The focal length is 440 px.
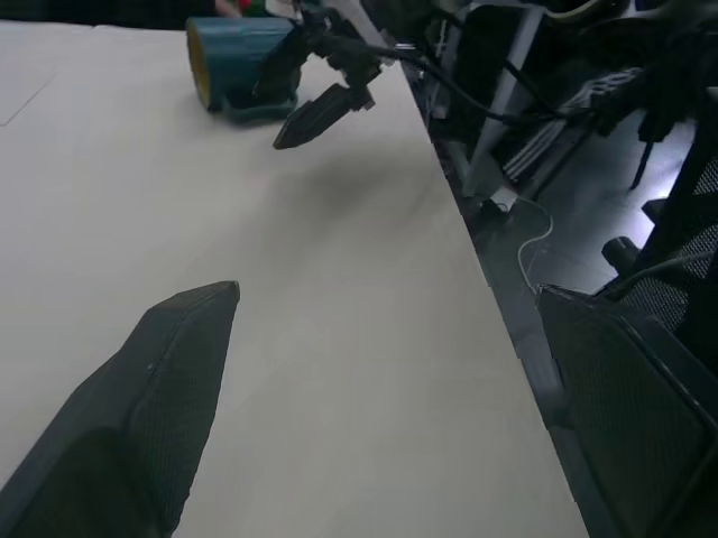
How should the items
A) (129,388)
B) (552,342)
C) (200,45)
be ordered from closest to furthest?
(129,388) → (552,342) → (200,45)

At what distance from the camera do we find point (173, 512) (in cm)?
6.8

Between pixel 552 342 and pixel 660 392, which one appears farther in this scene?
pixel 552 342

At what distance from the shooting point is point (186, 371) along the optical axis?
0.071m

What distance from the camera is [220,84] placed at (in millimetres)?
418

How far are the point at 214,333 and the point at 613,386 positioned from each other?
0.235 ft

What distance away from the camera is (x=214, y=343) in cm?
8.5

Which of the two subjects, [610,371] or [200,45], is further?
[200,45]

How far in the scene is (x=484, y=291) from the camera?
31.2 centimetres

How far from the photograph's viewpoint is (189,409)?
2.81 inches

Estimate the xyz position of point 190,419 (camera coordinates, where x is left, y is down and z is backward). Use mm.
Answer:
(28, 24, -72)

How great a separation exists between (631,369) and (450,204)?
317mm

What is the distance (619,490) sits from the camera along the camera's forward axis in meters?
0.072

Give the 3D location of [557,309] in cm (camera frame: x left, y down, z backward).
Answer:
(-4.3, 0.9, -9.7)

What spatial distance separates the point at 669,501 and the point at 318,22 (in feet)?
1.122

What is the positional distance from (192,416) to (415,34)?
323 millimetres

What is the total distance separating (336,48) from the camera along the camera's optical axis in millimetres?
318

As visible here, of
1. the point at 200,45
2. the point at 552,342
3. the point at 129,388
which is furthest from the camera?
the point at 200,45

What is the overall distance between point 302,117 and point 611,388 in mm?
317

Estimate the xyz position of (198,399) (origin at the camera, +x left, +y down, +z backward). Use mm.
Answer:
(27, 22, -75)

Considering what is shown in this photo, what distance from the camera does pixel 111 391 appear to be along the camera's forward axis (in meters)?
0.060
